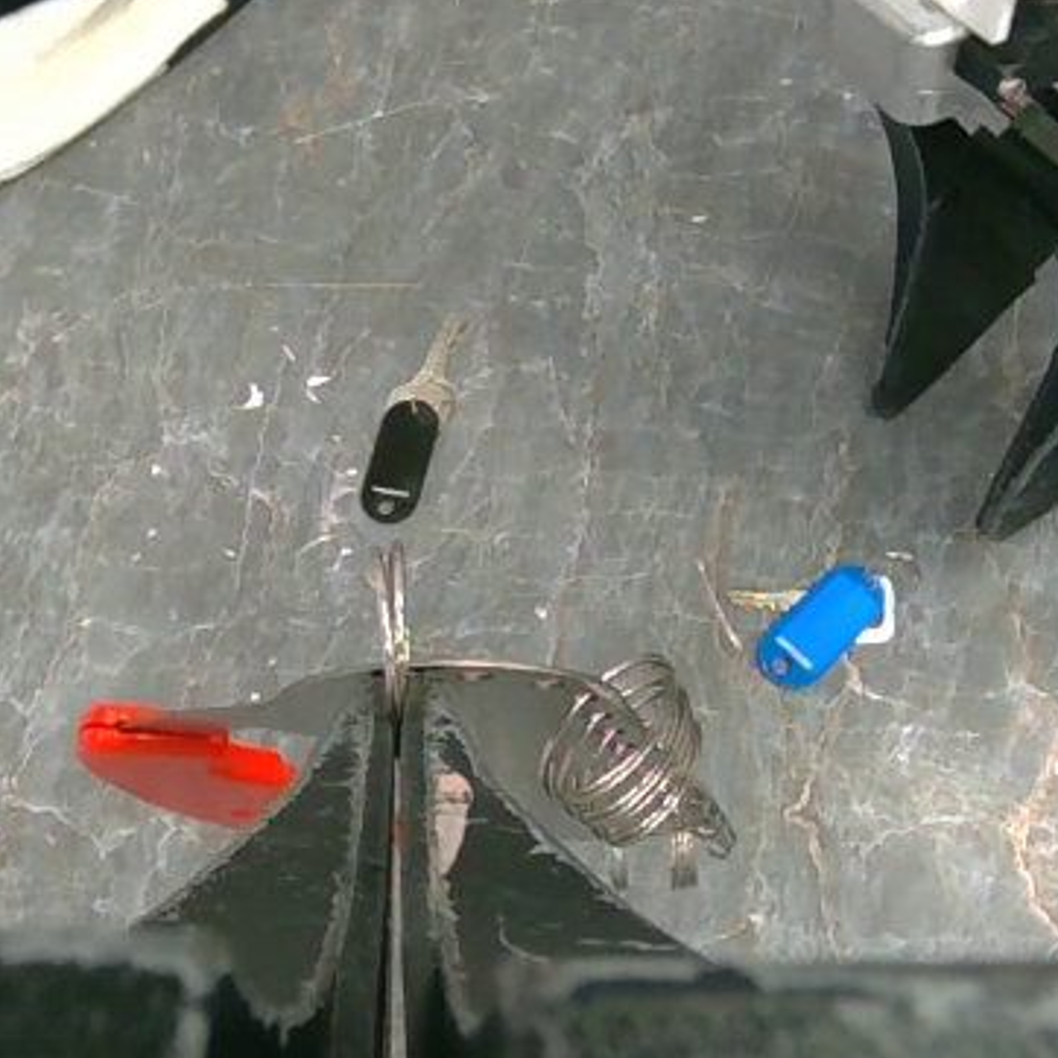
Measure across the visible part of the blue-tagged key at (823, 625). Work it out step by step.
Real span ≈ 5.0 cm
Opposite edges: (757, 666), (889, 585)
Apparent span = sqrt((889 - 757)^2 + (666 - 585)^2) = 155 px
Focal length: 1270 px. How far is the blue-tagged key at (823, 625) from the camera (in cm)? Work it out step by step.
Depth = focal length * real span / apparent span = 1270 * 5.0 / 155 = 41.0 cm
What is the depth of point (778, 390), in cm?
45.0
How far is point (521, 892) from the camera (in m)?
0.086
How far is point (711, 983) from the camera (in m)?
0.033
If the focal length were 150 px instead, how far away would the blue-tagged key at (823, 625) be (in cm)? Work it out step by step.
Depth = focal length * real span / apparent span = 150 * 5.0 / 155 = 4.8 cm
